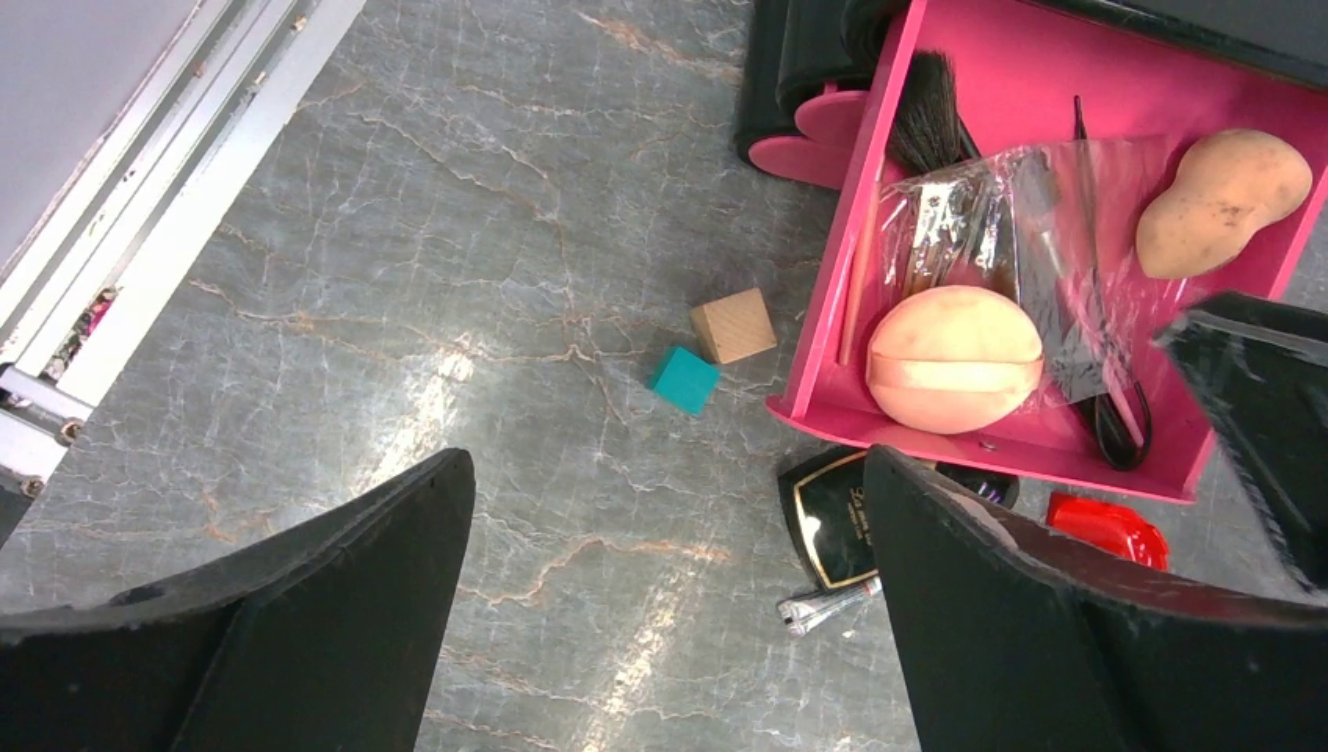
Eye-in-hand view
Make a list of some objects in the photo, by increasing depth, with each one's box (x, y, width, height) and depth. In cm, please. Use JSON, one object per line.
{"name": "black makeup brush", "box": [888, 50, 92, 125], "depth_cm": 21.9}
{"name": "beige makeup sponge", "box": [866, 285, 177, 149], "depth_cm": 22.8}
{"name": "beige makeup sponge", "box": [1135, 130, 179, 149], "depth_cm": 22.9}
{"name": "pink box", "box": [767, 0, 561, 503], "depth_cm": 23.0}
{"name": "clear plastic bag", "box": [874, 139, 327, 271], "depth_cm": 24.6}
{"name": "black makeup brush", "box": [1073, 96, 80, 374], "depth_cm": 27.1}
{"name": "wooden cube", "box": [691, 288, 86, 77], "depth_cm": 32.2}
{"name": "teal cube", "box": [648, 346, 72, 69], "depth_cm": 32.2}
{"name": "black compact case", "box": [778, 446, 241, 145], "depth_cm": 34.4}
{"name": "clear plastic tube", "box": [777, 577, 105, 59], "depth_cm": 35.5}

